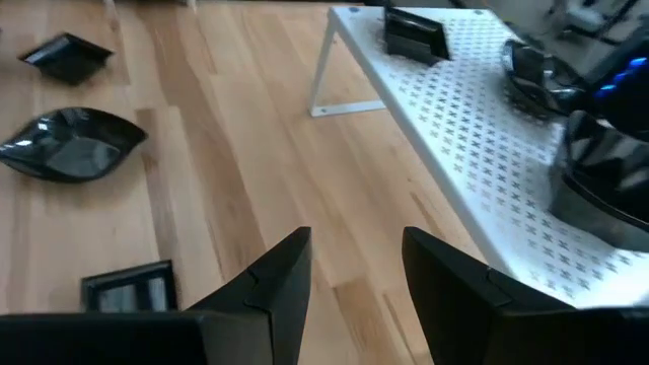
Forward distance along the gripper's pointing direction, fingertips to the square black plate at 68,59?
About 290 millimeters along the axis.

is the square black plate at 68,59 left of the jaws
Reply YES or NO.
YES

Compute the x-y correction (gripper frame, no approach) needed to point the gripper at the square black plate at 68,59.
It's 303 millimeters to the left and 57 millimeters up.

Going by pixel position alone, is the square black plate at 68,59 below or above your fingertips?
The square black plate at 68,59 appears above the fingertips in the image.

